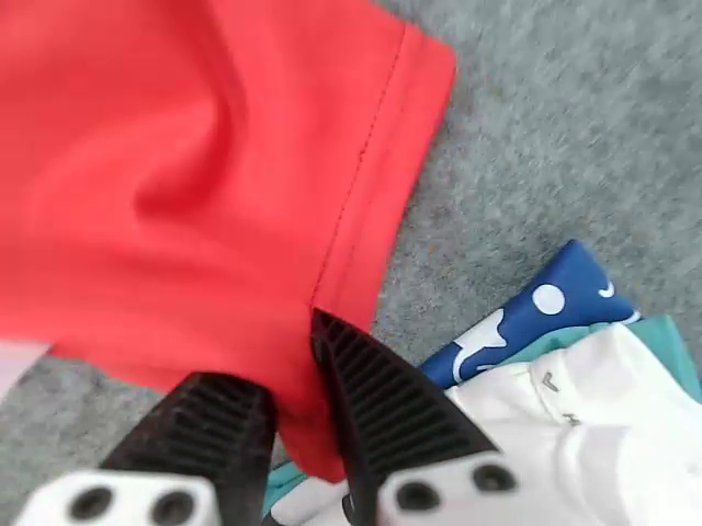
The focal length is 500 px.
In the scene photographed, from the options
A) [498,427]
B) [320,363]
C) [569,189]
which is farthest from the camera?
[569,189]

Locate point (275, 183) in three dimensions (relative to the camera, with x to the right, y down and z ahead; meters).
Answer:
(-0.020, -0.022, 0.146)

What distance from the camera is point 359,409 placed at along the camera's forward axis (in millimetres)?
99

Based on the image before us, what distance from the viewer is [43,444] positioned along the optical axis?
195mm

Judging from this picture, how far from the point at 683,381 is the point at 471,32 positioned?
0.442 feet

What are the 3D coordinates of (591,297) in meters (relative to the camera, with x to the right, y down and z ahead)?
(0.090, 0.015, 0.182)

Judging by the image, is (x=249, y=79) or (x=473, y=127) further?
(x=473, y=127)

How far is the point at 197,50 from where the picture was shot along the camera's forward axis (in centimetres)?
13.8

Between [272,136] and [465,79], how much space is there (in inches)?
2.71

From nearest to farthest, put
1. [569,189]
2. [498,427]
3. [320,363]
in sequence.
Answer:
[320,363], [498,427], [569,189]

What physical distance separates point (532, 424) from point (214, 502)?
10.3cm

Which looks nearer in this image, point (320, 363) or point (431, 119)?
point (320, 363)

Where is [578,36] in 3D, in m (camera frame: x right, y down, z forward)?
(0.078, -0.073, 0.166)

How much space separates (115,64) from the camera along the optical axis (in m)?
0.14

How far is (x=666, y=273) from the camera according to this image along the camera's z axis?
0.21 metres

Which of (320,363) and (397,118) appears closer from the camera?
(320,363)

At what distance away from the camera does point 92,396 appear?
0.622 feet

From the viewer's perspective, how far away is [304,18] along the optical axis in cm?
14.0

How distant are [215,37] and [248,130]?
0.03 metres

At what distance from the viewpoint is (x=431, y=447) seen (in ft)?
0.28

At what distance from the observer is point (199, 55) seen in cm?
13.9

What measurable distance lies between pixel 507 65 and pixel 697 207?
3.98 inches

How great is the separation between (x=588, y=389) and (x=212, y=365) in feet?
0.34
